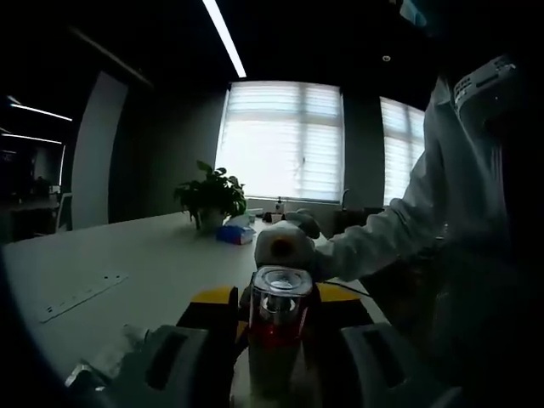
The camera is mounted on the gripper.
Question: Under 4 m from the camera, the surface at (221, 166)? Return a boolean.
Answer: True

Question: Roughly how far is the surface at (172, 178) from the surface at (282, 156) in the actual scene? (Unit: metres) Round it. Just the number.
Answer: 1.68

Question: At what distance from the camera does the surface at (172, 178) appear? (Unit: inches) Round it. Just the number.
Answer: 94

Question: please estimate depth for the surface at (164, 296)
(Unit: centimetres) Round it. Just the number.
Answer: 28

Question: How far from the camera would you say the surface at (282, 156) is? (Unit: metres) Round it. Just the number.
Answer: 2.39

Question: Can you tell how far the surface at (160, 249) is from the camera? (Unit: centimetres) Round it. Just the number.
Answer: 53

